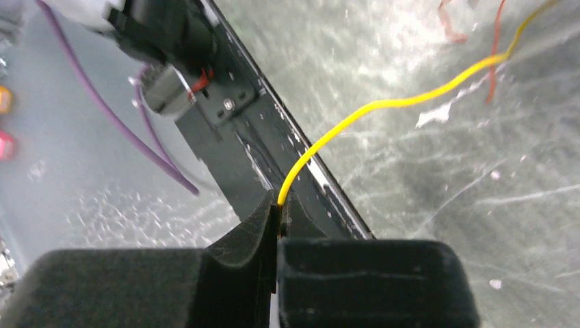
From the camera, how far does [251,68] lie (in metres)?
0.367

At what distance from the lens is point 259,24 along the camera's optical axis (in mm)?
367

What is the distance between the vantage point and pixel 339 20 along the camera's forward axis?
33.9 cm

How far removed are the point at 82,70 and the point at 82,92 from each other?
34 mm

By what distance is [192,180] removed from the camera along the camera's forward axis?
1.255ft

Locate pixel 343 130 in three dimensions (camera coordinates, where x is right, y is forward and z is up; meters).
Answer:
(0.054, 0.335, 0.036)

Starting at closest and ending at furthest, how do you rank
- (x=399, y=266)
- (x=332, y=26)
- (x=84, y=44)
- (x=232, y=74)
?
(x=399, y=266) < (x=332, y=26) < (x=232, y=74) < (x=84, y=44)

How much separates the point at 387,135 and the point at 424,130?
0.038 metres

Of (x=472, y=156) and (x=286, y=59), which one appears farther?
(x=286, y=59)

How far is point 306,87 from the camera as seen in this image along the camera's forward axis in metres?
0.348

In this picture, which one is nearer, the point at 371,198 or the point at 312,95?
the point at 371,198

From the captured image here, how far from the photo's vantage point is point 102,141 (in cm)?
42.8

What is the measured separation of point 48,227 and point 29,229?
0.138 feet

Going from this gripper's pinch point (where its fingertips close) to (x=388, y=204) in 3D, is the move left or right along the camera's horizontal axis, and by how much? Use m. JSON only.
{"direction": "right", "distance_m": 0.106}

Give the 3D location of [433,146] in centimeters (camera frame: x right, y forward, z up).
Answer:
(14.4, 30.8, 1.7)

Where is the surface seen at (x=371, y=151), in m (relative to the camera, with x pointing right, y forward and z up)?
(0.084, 0.326, 0.012)

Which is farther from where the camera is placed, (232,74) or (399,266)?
(232,74)

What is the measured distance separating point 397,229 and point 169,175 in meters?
0.292

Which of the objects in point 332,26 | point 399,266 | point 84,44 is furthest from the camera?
point 84,44

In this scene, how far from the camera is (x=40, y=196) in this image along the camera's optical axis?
0.461 meters

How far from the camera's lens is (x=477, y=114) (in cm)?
29.8

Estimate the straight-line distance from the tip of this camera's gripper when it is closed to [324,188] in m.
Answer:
0.193

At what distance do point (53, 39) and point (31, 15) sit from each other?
67 millimetres

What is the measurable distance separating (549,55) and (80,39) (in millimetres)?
599

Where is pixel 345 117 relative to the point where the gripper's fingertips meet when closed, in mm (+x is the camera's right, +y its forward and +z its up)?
(62, 185, 69)

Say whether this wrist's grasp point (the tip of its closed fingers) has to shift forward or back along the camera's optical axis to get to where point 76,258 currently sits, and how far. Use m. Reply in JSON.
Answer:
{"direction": "back", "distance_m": 0.115}

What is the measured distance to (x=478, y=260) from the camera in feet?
0.964
